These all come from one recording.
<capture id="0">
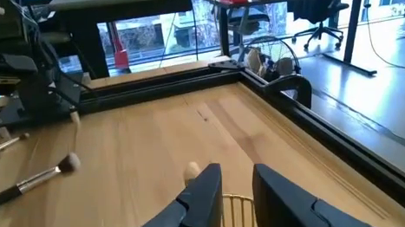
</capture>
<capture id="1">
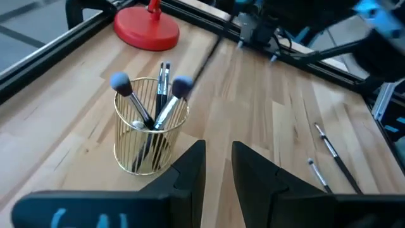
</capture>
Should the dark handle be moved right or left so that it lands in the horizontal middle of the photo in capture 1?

left

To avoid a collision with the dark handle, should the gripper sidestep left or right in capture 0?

right

